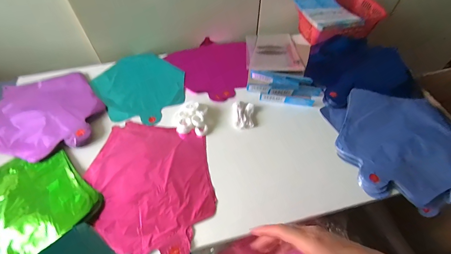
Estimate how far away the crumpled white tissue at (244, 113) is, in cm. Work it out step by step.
Endpoints: (242, 101), (242, 129)
True size ≈ 6.0 cm
Apparent size = 129 - 101 = 28 px
Focal length ≈ 230 px
Depth = focal length * true size / apparent size = 230 * 6.0 / 28 = 49.3 cm
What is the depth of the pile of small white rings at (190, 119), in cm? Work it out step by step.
Endpoints: (172, 122), (206, 122)
True size ≈ 6.9 cm
Apparent size = 206 - 172 = 34 px
Depth = focal length * true size / apparent size = 230 * 6.9 / 34 = 46.7 cm
